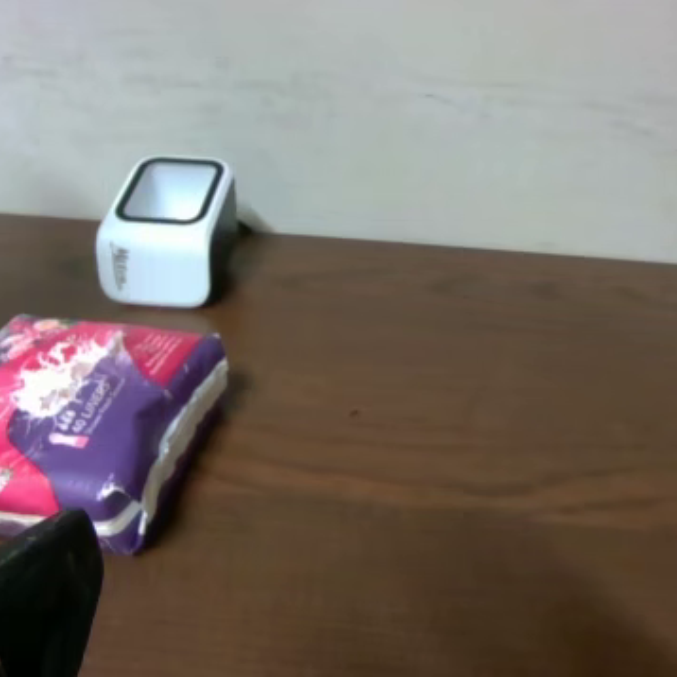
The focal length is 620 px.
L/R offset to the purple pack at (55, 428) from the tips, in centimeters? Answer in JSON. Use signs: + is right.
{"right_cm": -15.6}
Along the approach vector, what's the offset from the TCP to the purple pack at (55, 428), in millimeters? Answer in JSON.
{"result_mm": 161}
